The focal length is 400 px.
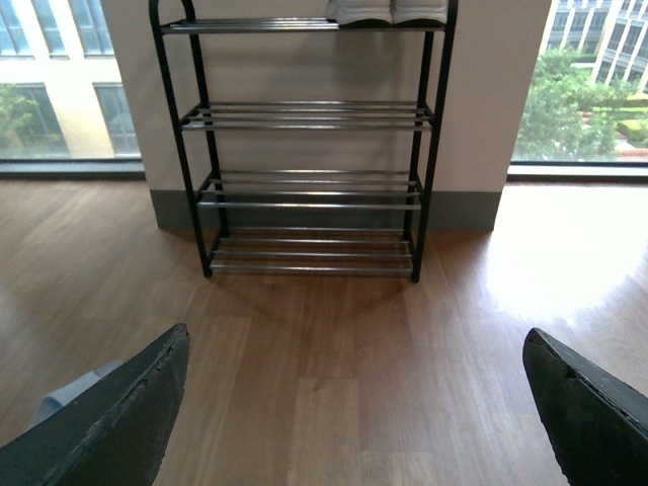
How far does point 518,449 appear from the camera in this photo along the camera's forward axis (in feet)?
1.975

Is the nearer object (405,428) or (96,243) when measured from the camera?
(405,428)

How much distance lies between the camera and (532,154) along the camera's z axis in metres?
1.448

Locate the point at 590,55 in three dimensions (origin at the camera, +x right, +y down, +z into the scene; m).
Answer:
(0.849, -0.614, 1.272)

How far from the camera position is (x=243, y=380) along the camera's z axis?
0.712 m

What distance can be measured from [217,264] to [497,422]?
70.0cm

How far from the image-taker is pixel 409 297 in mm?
900

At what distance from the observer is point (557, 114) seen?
4.501 ft

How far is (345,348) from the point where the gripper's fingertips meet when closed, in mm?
694

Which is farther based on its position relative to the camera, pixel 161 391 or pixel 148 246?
pixel 148 246

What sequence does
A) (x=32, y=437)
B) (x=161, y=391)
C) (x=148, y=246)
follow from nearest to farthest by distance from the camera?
(x=32, y=437)
(x=161, y=391)
(x=148, y=246)

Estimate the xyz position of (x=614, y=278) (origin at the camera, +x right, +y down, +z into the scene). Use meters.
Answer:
(0.693, 0.075, 0.955)

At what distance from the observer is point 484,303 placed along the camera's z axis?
0.881 meters

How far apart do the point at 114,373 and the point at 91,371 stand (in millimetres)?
780

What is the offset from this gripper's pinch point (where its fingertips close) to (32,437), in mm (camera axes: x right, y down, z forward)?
(-53, 7, -38)

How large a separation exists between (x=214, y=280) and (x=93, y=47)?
95.3 cm

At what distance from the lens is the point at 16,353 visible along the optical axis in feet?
2.509

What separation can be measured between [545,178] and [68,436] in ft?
5.305

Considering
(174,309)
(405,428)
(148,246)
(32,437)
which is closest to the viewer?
(32,437)

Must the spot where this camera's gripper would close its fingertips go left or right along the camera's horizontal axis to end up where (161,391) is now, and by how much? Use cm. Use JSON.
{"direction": "left", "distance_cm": 4.1}

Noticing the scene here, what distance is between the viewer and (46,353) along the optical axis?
764 mm

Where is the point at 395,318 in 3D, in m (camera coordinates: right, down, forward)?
(0.148, 0.147, 0.843)

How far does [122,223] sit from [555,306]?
3.835 feet

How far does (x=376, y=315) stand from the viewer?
852 millimetres

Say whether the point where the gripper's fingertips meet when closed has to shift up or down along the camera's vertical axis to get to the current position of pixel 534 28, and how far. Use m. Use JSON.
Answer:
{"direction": "up", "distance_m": 0.498}

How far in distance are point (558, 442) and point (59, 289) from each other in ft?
3.536
